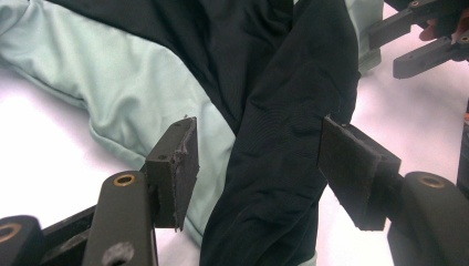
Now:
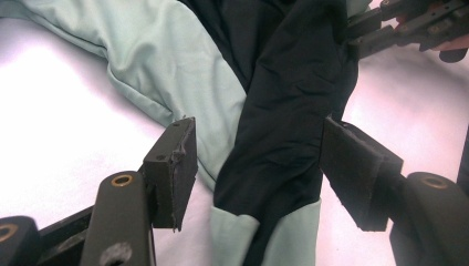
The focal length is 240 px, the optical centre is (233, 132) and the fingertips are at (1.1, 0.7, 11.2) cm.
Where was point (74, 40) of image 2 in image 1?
[54, 92]
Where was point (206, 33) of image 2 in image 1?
[192, 79]
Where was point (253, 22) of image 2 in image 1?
[242, 59]
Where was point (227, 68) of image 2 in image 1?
[215, 112]
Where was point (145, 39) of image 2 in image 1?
[128, 91]
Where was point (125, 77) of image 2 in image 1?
[108, 132]
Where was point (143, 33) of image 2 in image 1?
[126, 84]
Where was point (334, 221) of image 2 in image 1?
out of view
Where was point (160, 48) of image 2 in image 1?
[145, 99]
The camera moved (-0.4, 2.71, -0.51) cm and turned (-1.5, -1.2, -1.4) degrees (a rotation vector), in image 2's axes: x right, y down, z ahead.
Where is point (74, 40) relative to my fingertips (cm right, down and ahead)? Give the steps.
In image 1: (54, 92)
Lens distortion: small
Corrected for the turn = (54, 92) rotated by (1.5, 1.2, 1.4) degrees = (62, 82)
Disparity in y = 82 - 40 = 42 px
Pixels from centre = 82 - 132 = -50 px
Depth = (focal length * move down - pixels from centre * move ahead) / disparity = (240 * 2.71 - (-50) * (-0.51)) / 42 = (650.4 - 25.5) / 42 = 624.9 / 42 = 14.9 cm
Right of the camera ~ -10.0 cm
Down from the camera ~ -5.8 cm
Offset = (right, down, depth) - fingertips = (-10.0, -5.8, 14.9) - (1.1, 0.7, 11.2) = (-11.1, -6.5, 3.7) cm
Is that point where the fingertips would close? no
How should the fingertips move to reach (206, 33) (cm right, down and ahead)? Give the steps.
In image 1: (192, 79)
Lens distortion: small
Corrected for the turn = (192, 79) rotated by (1.5, 1.2, 1.4) degrees = (198, 72)
Disparity in y = 72 - 33 = 39 px
Pixels from centre = 72 - 132 = -60 px
Depth = (focal length * move down - pixels from centre * move ahead) / disparity = (240 * 2.71 - (-60) * (-0.51)) / 39 = (650.4 - 30.6) / 39 = 619.8 / 39 = 15.9 cm
Right of the camera = (x - centre x) * depth / focal length = (206 - 233) * 15.9 / 240 = -1.8 cm
Down from the camera = (y - centre y) * depth / focal length = (33 - 132) * 15.9 / 240 = -6.6 cm
Offset = (right, down, depth) - fingertips = (-1.8, -6.6, 15.9) - (1.1, 0.7, 11.2) = (-2.9, -7.3, 4.7) cm
Is that point where the fingertips would close? no
